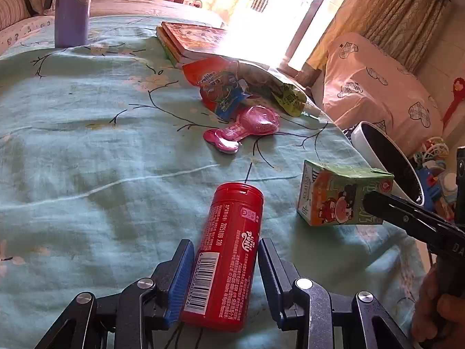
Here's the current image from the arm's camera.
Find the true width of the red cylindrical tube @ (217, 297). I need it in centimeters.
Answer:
It measures about 3.1 centimeters.
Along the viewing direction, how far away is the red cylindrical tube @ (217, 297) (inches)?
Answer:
I'd say 3.6 inches.
